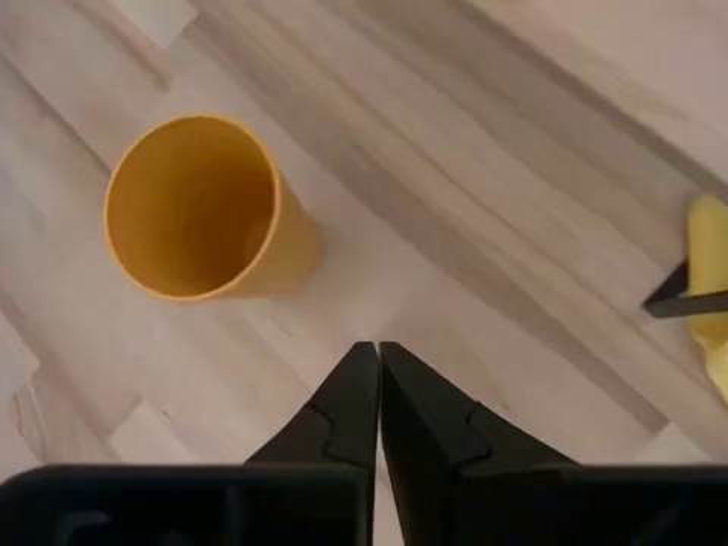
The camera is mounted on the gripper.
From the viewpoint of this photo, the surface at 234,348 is 331 millimetres away.
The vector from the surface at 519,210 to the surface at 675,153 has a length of 148 millimetres.
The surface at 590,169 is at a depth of 314 millimetres.
